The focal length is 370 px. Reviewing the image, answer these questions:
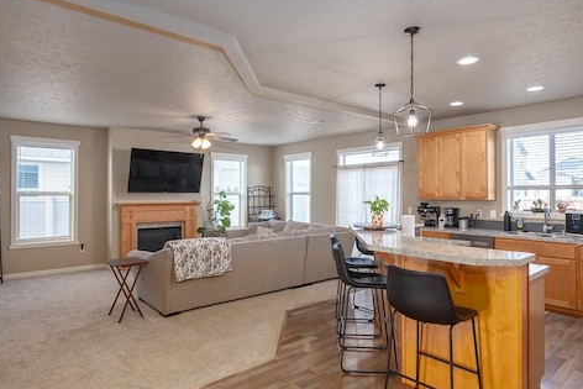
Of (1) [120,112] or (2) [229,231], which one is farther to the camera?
(2) [229,231]

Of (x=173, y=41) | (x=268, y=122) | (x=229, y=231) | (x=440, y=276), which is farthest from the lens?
(x=229, y=231)

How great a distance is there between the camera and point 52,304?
15.9 ft

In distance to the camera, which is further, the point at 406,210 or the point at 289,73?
the point at 406,210

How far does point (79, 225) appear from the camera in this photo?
6992 mm

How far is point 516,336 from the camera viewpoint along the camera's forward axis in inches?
90.6

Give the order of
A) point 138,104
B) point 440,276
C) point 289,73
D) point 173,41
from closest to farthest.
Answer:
point 440,276 < point 173,41 < point 289,73 < point 138,104

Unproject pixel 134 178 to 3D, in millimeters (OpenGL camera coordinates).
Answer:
(-3044, 314, -7159)

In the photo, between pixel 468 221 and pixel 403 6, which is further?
pixel 468 221

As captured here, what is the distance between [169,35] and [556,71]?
3766 mm

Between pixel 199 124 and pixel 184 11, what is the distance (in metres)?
4.11

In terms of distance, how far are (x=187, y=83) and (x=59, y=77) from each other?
1.32 meters

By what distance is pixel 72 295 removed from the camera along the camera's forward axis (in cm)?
525

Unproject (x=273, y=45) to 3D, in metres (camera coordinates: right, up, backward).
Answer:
(-0.16, 1.29, -3.18)

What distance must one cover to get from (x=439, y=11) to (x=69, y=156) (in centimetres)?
676

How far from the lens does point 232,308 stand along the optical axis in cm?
462

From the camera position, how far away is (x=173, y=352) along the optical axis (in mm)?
3408

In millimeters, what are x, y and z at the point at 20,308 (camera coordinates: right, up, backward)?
(-3426, -1431, -4696)

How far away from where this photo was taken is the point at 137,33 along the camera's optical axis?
2.89 meters

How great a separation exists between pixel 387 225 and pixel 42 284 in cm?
538

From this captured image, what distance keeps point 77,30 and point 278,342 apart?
125 inches

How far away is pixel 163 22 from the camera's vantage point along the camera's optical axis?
2664 mm

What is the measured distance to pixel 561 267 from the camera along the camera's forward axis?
443cm
